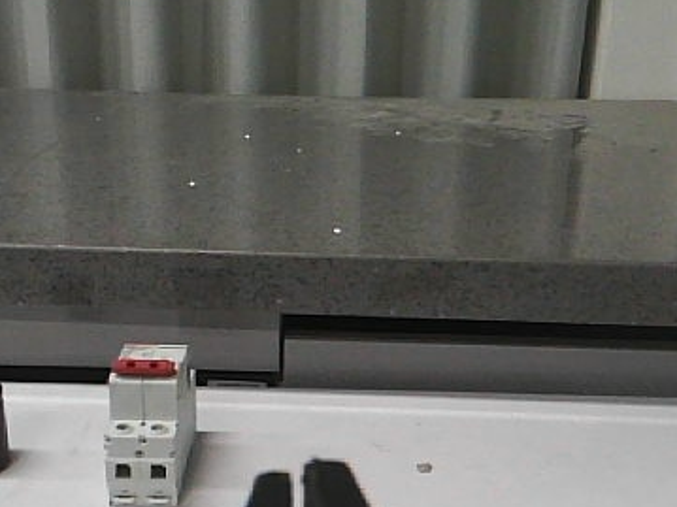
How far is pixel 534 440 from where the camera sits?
1.790 feet

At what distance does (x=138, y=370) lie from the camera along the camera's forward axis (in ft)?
1.511

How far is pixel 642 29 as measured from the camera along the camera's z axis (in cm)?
112.1

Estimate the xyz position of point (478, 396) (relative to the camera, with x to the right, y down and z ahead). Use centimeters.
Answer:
(8.9, 9.2, 59.5)

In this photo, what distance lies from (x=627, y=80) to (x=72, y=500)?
890 mm

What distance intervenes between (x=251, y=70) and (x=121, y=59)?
0.165 m

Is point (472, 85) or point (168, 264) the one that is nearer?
point (168, 264)

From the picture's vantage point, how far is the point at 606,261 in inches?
22.02

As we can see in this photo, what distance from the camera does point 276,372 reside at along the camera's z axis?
60.0 centimetres

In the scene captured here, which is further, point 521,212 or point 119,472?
point 521,212

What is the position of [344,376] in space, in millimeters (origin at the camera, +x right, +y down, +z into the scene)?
(4, 79, 598)

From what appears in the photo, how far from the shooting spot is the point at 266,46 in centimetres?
113.2

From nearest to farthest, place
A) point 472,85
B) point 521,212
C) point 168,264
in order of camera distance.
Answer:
point 168,264, point 521,212, point 472,85

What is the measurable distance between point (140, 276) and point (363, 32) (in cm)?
63.6

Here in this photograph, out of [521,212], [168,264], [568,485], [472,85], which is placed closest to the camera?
[568,485]

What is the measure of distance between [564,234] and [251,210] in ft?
0.684

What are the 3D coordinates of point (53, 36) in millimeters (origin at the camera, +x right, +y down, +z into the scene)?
(-342, -260, 1112)

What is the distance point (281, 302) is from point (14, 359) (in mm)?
180

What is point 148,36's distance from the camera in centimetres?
111.8

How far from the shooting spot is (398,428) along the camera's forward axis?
21.74 inches

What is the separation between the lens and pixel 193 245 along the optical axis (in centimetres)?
56.3

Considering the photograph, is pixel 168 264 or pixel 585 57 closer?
pixel 168 264
